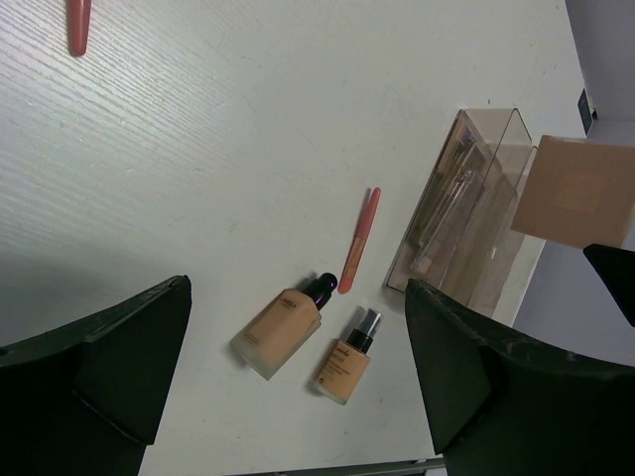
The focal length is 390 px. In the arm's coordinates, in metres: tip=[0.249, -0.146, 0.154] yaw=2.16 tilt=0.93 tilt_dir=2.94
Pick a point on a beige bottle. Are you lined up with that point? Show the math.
Beige bottle: pixel (338, 377)
Going straight down, the gripper lands at: (152, 223)
Gap right in the picture ≈ 0.146 m
Gap up in the picture ≈ -0.170 m
Picture right, in the arm's axes = (cos(yaw), sin(yaw)) = (cos(2.16), sin(2.16)) = (-0.556, 0.831)
Picture up, in the arm's axes = (-sin(yaw), cos(yaw)) = (-0.831, -0.556)
Move = gap right · picture right + gap up · picture up = 0.146 · (-0.556, 0.831) + (-0.170) · (-0.831, -0.556) = (0.060, 0.216) m
New position = tip + move = (0.249, -0.146) + (0.060, 0.216) = (0.309, 0.070) m
Distance to move = √(0.060² + 0.216²) = 0.224 m
Lined up (within 0.02 m)? 0.224 ≥ 0.02, so no
